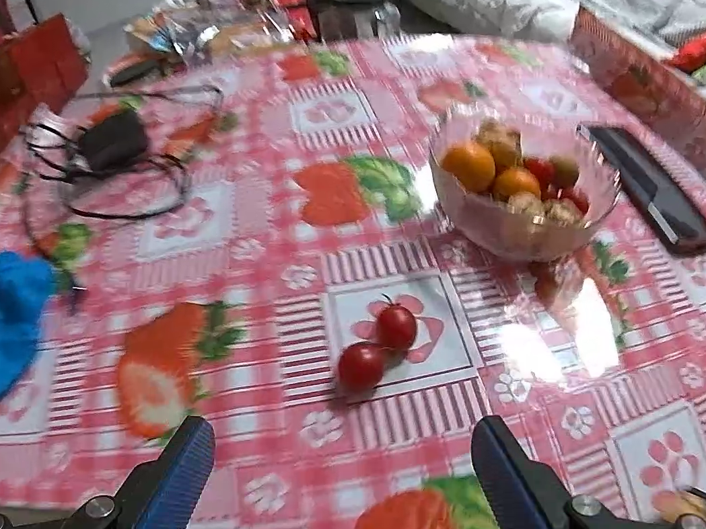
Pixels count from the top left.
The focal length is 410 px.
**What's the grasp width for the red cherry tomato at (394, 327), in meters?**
I'd estimate 0.020 meters.

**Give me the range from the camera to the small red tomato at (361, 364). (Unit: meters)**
Maybe 0.186 meters.

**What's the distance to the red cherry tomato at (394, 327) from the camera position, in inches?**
7.8 inches.

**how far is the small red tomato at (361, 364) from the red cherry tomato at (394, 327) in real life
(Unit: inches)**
About 1.0 inches.

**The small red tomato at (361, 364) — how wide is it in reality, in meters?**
I'd put it at 0.022 meters.

